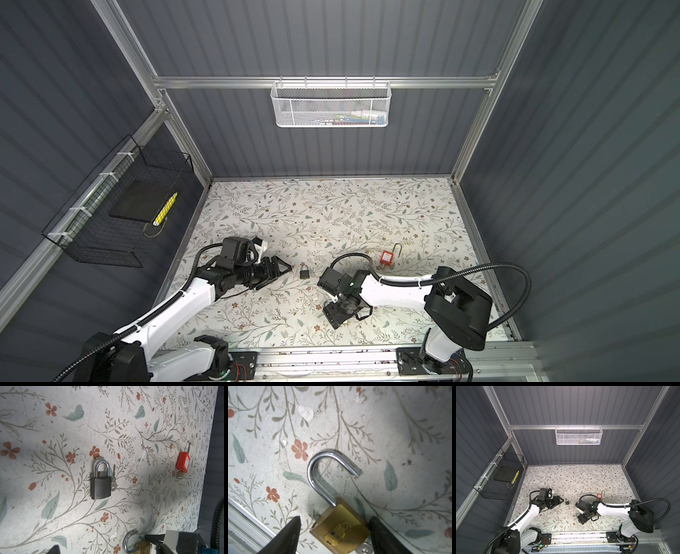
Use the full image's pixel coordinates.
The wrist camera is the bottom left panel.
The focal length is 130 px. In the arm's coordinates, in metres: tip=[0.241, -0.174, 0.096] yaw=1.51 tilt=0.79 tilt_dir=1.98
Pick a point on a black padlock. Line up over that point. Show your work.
Black padlock: at (101, 486)
Spot straight below the gripper: (59, 515)
Offset right in the image: about 0.053 m
Offset up in the image: about 0.028 m
Image right, in the arm's axes = (cos(yaw), sin(yaw)) = (cos(1.51), sin(1.51)) = (0.061, 0.998)
Image up, in the arm's axes = (-sin(yaw), cos(yaw)) = (-0.998, 0.061)
Move = offset right * image right + offset up * image up = 0.053 * (0.061, 0.998) + 0.028 * (-0.998, 0.061) = (-0.025, 0.055) m
Target = tip + move = (0.241, -0.174) + (-0.025, 0.055) = (0.216, -0.119) m
Distance to move = sqrt((-0.025)^2 + 0.055^2) = 0.060 m
Lined up before the move (within 0.02 m)? 0.060 >= 0.02, so no
